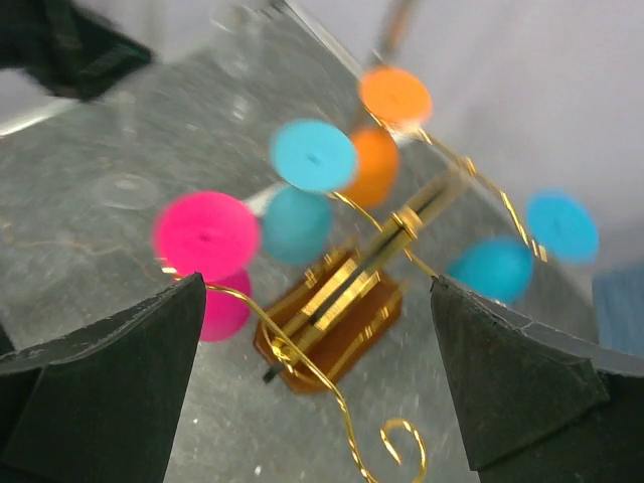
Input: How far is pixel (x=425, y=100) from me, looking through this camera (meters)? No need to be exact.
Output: I'd say 0.41 meters.
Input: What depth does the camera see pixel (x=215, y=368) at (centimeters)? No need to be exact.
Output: Roughly 52 centimeters from the viewpoint.
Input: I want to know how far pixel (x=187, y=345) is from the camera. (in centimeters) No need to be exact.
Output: That's 13 centimeters.
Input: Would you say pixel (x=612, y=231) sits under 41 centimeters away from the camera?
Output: no
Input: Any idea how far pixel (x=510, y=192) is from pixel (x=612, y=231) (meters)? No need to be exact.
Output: I'd say 0.15 meters.
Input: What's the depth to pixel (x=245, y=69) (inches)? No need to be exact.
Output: The camera is 24 inches from pixel (x=245, y=69).
